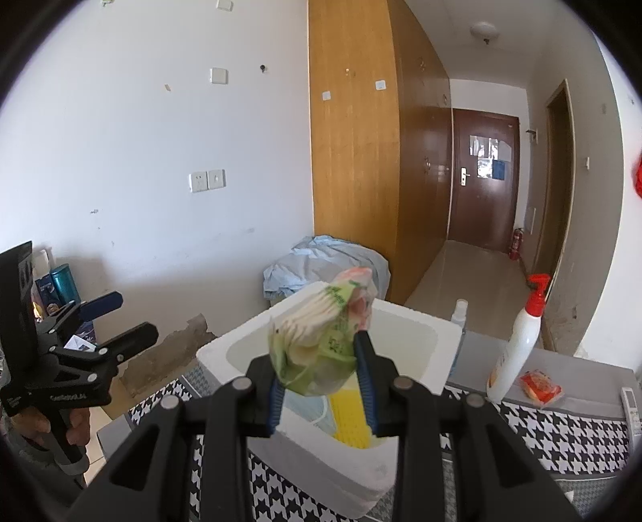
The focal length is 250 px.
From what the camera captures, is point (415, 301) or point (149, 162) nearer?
point (149, 162)

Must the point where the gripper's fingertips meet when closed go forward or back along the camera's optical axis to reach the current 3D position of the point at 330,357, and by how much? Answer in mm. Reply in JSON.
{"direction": "back", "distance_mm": 37}

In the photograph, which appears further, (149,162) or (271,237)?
(271,237)

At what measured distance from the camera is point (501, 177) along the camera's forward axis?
2.593 meters

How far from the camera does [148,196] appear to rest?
0.767 metres

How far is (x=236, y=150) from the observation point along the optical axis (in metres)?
1.044

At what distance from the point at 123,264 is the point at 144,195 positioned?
284 millimetres

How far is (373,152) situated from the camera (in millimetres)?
1243

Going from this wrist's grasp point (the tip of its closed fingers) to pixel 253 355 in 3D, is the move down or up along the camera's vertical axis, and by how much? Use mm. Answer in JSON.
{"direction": "down", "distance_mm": 40}

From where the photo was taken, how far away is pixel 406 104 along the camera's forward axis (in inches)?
44.96

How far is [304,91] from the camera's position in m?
1.248

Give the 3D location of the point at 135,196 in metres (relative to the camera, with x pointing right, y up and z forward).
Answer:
(-0.721, 0.296, 0.722)

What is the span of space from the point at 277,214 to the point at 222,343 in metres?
1.262

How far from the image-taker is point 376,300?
0.261 metres

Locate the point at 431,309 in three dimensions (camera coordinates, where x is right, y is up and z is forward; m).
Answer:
(0.882, -0.288, 1.811)

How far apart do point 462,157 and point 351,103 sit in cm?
258.6

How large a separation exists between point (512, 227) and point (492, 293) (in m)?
1.618

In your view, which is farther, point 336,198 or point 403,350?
point 336,198

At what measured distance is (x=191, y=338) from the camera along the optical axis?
3.549 ft

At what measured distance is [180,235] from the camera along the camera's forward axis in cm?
93.4

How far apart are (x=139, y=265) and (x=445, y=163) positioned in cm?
305.6

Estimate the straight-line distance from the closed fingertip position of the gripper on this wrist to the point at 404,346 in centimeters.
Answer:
13.9

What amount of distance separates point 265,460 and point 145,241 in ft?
3.095

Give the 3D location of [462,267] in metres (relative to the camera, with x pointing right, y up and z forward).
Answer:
(1.630, 0.065, 2.512)

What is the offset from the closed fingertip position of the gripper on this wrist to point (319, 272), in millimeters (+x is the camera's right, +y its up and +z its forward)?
(-12, 38, 1140)

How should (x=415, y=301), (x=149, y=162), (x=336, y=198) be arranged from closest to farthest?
(x=149, y=162)
(x=336, y=198)
(x=415, y=301)

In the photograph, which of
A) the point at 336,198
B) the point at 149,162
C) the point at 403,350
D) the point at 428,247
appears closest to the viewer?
the point at 403,350
